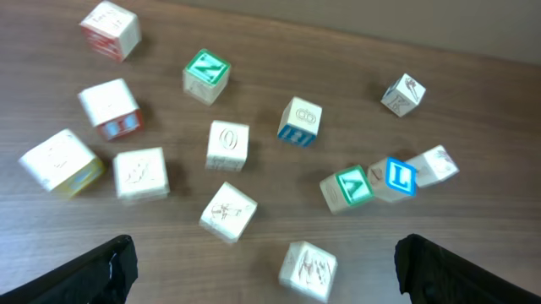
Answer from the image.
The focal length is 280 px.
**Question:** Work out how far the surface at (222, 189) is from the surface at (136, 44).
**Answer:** 17.1 centimetres.

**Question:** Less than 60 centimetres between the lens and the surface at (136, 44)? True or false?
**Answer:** True.

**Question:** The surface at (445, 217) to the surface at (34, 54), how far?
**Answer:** 41.5 centimetres.

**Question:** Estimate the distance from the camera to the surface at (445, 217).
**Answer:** 28.3 centimetres.

